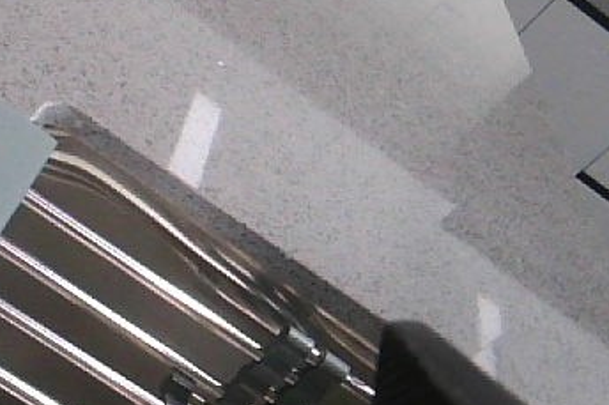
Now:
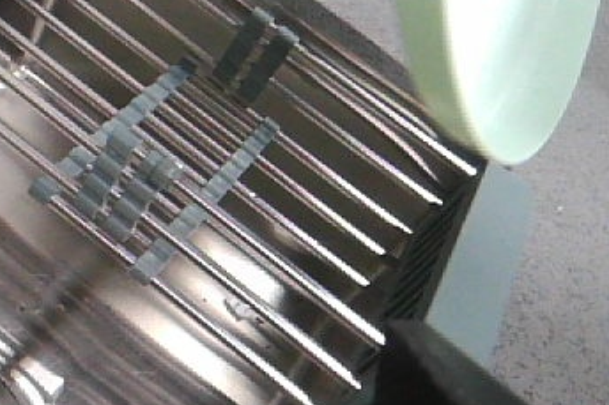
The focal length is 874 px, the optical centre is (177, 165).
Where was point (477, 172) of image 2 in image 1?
out of view
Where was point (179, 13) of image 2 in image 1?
[171, 328]
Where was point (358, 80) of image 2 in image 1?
hidden
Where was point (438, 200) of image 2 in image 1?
out of view
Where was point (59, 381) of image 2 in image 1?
out of view
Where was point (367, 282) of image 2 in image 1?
out of view
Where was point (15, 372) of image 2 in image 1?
out of view
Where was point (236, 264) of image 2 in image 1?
out of view
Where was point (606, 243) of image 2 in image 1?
out of view
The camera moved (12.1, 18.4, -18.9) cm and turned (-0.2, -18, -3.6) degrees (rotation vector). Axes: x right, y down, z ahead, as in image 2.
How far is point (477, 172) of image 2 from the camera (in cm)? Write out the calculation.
Match in image 1: out of view, so can't triangulate
Depth ≈ 54.7 cm
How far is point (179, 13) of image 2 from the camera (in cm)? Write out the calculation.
Match in image 1: (171, 328)
Lens distortion: small
Without the rotation = (171, 328) rotated by (0.2, 18, 3.6) degrees = (443, 341)
Shift in y = 341 − 13 = 328 px
Pixels from centre = 341 − 165 = 176 px
Depth = (focal length × move down − pixels from centre × move ahead) ÷ shift = (874 × 18.4 − 176 × (-18.9)) ÷ 328 = (16081.6 − (-3326.4)) ÷ 328 = 19408 ÷ 328 = 59.2 cm
